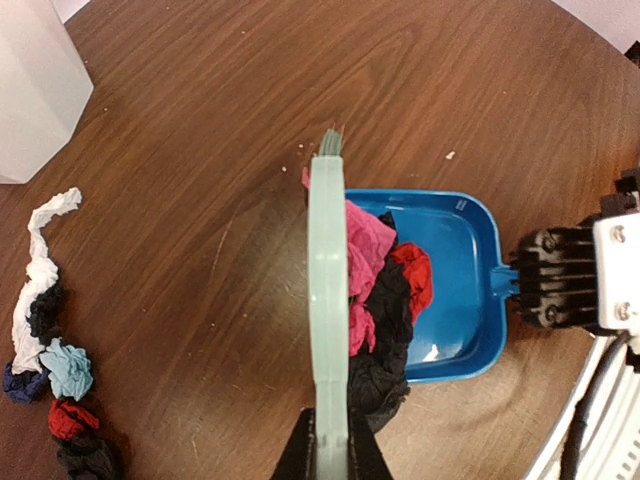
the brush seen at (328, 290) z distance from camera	8 cm
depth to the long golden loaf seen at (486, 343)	not visible
